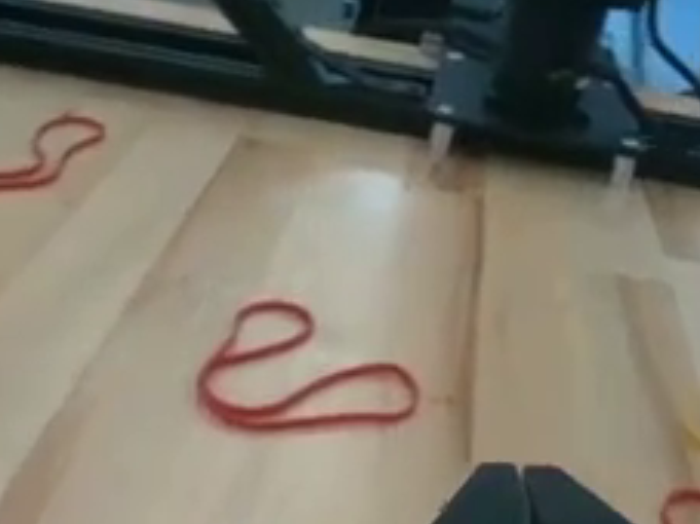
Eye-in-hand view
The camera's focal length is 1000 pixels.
When you look at this picture and think about how far things are from the camera, which would you say is nearer, the surface at column 359, row 66 or the surface at column 306, row 177? Reply in plain English. Looks like the surface at column 306, row 177.
What's the depth to the surface at column 189, row 359? No need to be exact. Reply in plain English. The camera is 15 inches from the surface at column 189, row 359.
Measure the surface at column 189, row 359 to the surface at column 72, row 226, straight line. No need to be exact. Reply in plain English. Estimated: 4 inches.
Could you estimate how far the surface at column 72, row 226 is from the camera? No need to be exact. Reply in plain English. The depth is 18 inches.
